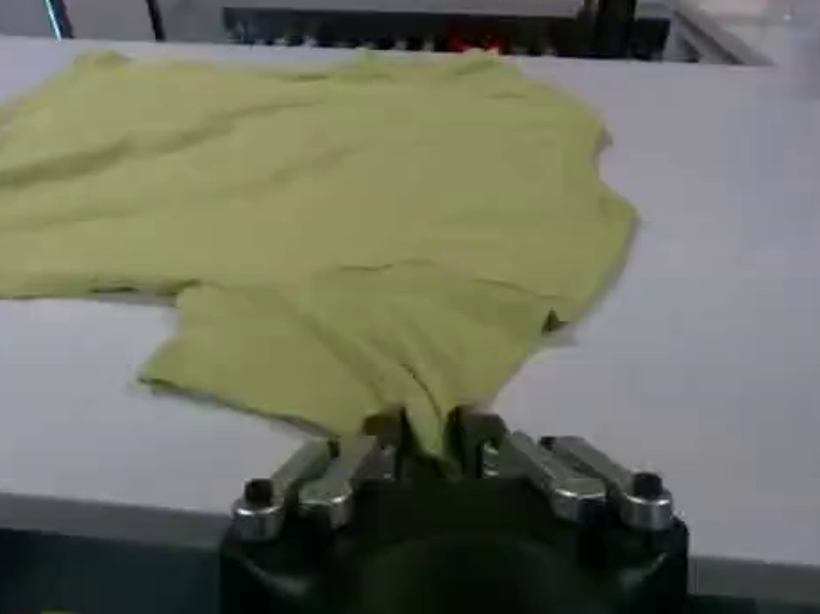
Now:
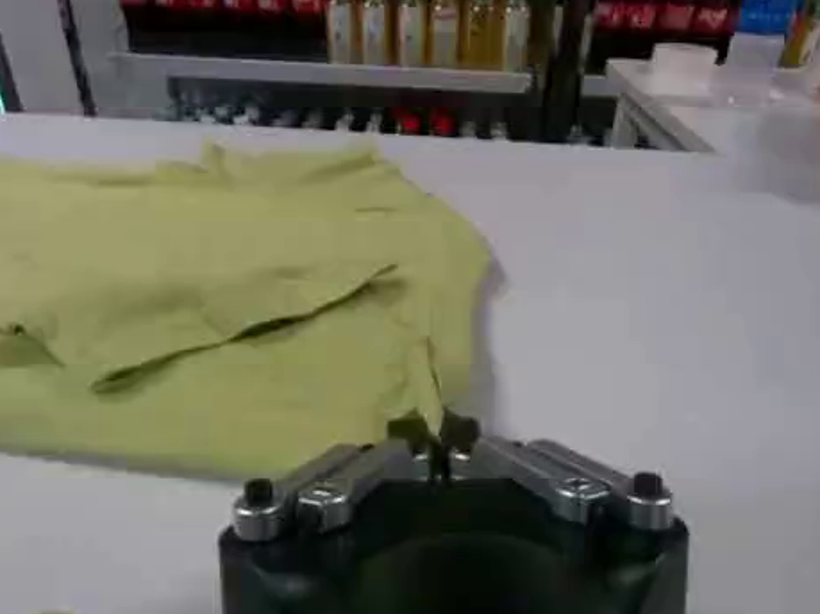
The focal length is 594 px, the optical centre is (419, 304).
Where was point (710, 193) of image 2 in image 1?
[771, 100]
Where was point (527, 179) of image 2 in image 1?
[609, 90]
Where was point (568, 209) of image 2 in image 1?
[649, 114]
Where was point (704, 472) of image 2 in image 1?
[778, 287]
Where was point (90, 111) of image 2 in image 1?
[161, 43]
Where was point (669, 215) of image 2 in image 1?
[736, 118]
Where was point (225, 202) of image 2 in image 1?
[361, 111]
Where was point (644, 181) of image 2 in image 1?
[711, 91]
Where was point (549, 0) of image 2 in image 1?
out of view
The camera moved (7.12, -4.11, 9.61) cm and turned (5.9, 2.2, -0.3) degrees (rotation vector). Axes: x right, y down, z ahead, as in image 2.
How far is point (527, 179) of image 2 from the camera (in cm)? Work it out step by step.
Match in image 1: (609, 90)
Lens distortion: small
Corrected for the turn = (609, 90) rotated by (-5.9, -2.2, 0.3) degrees = (580, 160)
Shift in x = 580 - 527 = 53 px
Pixels from centre = 580 - 419 = 161 px
Depth = (focal length * move right - pixels from centre * move ahead) / shift = (594 * 7.12 - 161 * 9.61) / 53 = (4229.28 - 1547.21) / 53 = 2682.07 / 53 = 50.6 cm
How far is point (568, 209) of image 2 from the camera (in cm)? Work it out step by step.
Match in image 1: (649, 114)
Lens distortion: small
Corrected for the turn = (649, 114) rotated by (-5.9, -2.2, 0.3) degrees = (618, 183)
Shift in x = 618 - 568 = 50 px
Pixels from centre = 618 - 419 = 199 px
Depth = (focal length * move right - pixels from centre * move ahead) / shift = (594 * 7.12 - 199 * 9.61) / 50 = (4229.28 - 1912.39) / 50 = 2316.89 / 50 = 46.3 cm
